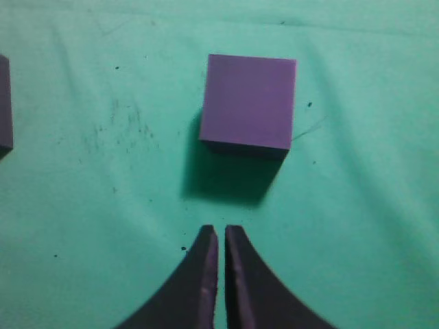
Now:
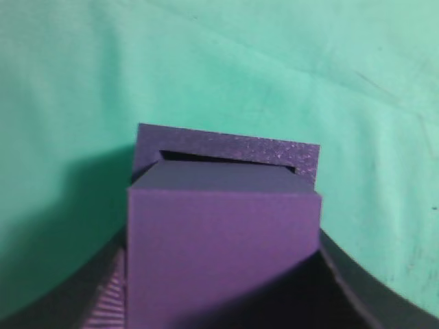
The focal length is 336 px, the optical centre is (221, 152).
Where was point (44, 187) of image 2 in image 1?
out of view
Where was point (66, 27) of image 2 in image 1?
out of view
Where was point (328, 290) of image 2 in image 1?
on the gripper
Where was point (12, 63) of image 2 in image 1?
out of view
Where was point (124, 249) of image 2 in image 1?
on the gripper
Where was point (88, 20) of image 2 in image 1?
out of view
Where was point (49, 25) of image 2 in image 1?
out of view
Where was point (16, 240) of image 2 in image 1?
out of view
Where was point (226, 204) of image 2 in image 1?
out of view
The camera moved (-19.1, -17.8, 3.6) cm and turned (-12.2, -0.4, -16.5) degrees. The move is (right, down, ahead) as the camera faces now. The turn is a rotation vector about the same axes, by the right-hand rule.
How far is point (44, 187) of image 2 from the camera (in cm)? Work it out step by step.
Match in image 1: out of view, so can't triangulate
Depth ≈ 24.7 cm
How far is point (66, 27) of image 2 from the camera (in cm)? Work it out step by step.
Match in image 1: out of view, so can't triangulate
Depth ≈ 24.5 cm
